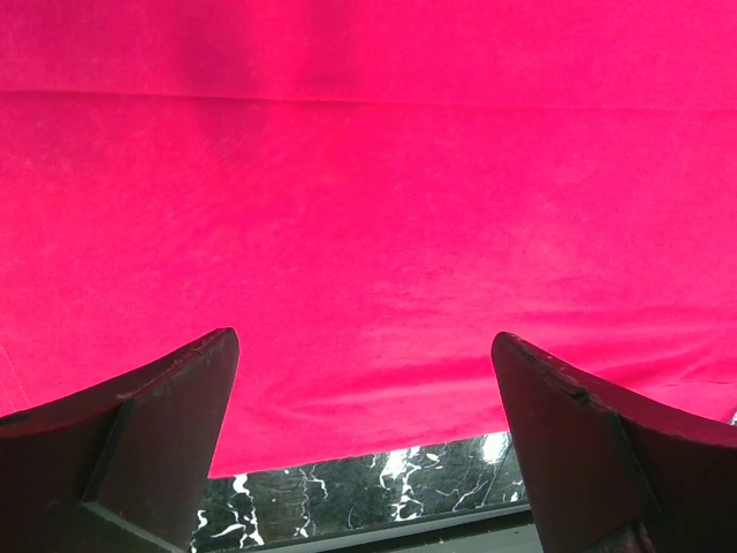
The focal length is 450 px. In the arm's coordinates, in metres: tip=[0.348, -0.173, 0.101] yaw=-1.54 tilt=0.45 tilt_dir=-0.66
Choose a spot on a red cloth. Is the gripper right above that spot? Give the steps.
Red cloth: pixel (370, 184)
Going straight down, the gripper lands at: (314, 236)
Offset right in the picture ≈ 0.028 m
Offset up in the picture ≈ 0.024 m
Picture right, in the arm's axes = (cos(yaw), sin(yaw)) = (cos(-1.54), sin(-1.54)) = (0.031, -1.000)
Picture up, in the arm's axes = (-sin(yaw), cos(yaw)) = (1.000, 0.031)
Move = offset right × picture right + offset up × picture up = 0.028 × (0.031, -1.000) + 0.024 × (1.000, 0.031) = (0.025, -0.027) m
New position = tip + move = (0.348, -0.173) + (0.025, -0.027) = (0.373, -0.200) m
Distance to move = √(0.025² + (-0.027)²) = 0.037 m
Lined up (within 0.02 m)? 0.037 ≥ 0.02, so no
